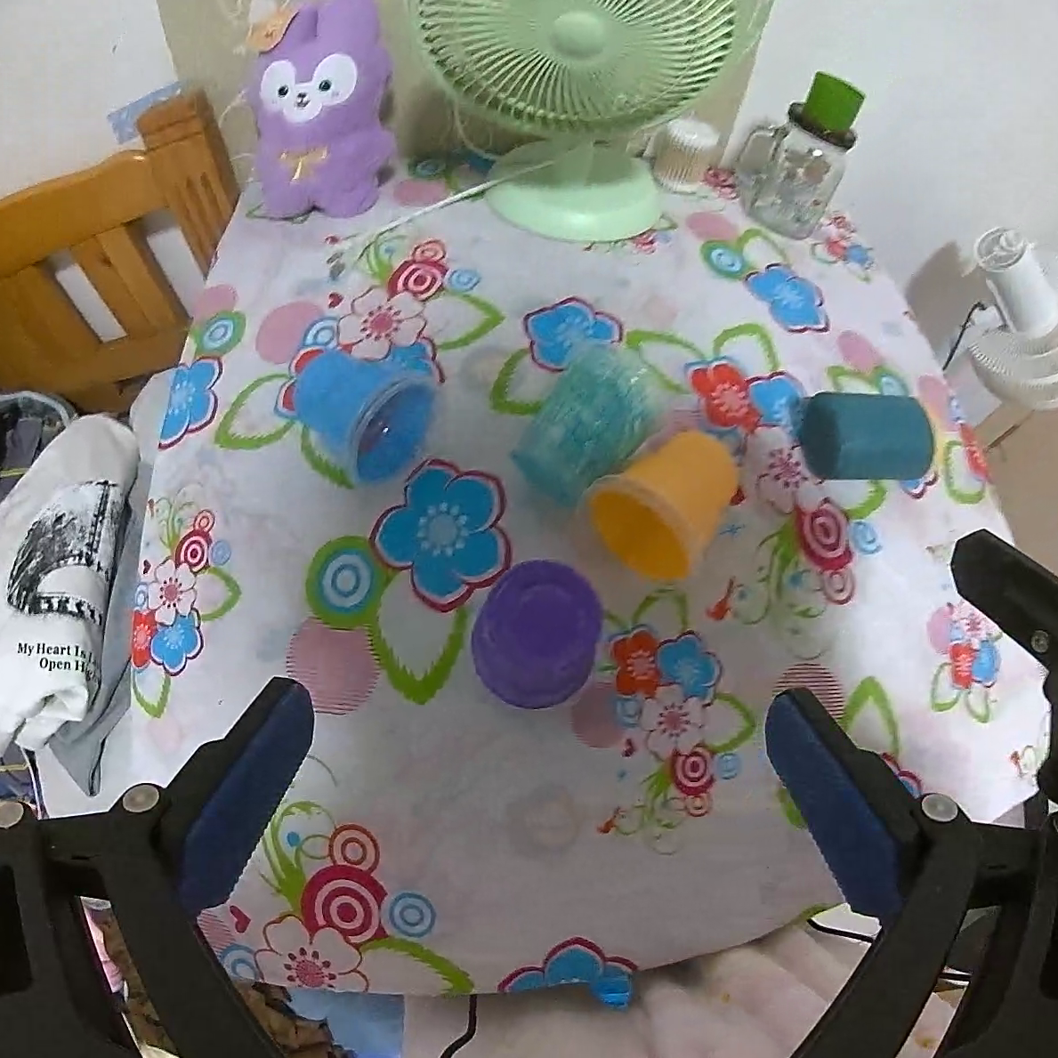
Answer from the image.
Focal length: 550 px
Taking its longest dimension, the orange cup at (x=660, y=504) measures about 9.1 cm.
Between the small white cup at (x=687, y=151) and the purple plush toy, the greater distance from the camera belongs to the small white cup.
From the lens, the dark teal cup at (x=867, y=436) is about 32.4 cm away.
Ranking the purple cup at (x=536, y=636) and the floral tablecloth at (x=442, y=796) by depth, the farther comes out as the floral tablecloth.
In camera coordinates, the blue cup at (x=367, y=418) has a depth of 27.4 cm.
